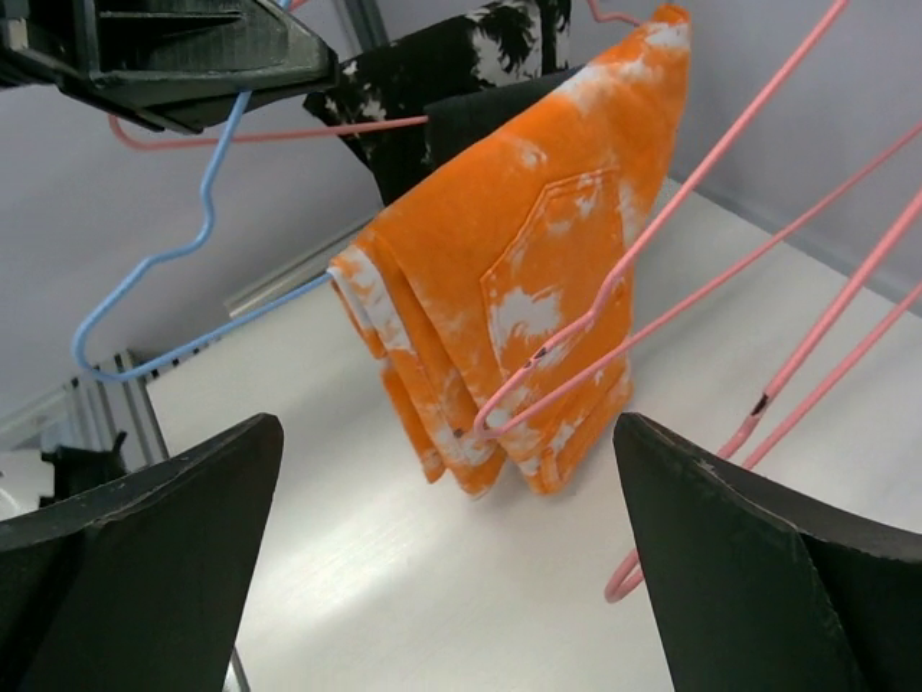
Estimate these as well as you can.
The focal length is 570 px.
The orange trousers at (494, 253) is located 7.7 in from the end effector's fingertips.
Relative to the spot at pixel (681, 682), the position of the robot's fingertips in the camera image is higher.
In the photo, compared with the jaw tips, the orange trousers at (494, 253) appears higher.
